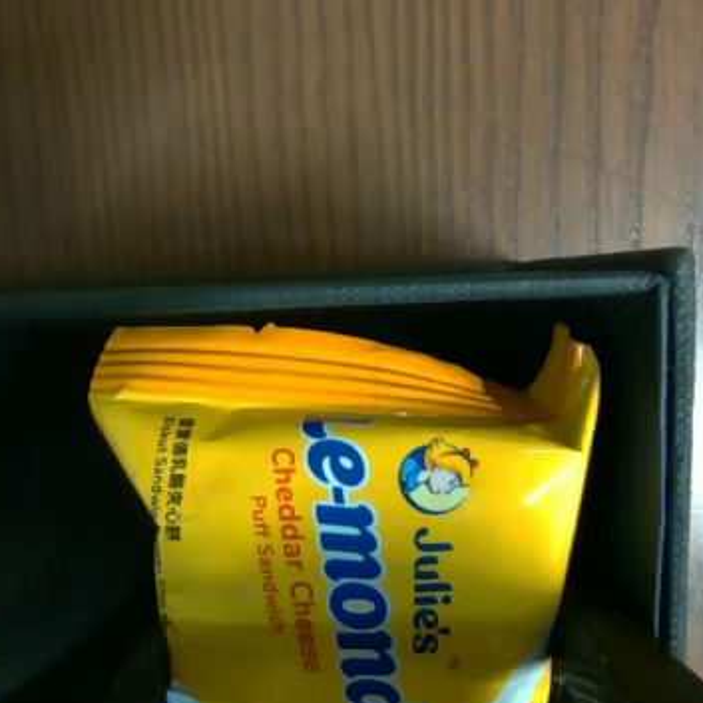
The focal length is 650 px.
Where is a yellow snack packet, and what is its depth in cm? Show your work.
Pixel: (361, 480)
Endpoints: (156, 521), (574, 521)
Size in pixels = 574 - 156 = 418 px
Actual size ~ 4.7 cm
Distance from the camera = focal length * actual size / size in pixels = 650 * 4.7 / 418 = 7.3 cm
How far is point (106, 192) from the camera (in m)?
0.146
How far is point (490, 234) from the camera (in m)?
0.145
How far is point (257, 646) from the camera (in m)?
0.072
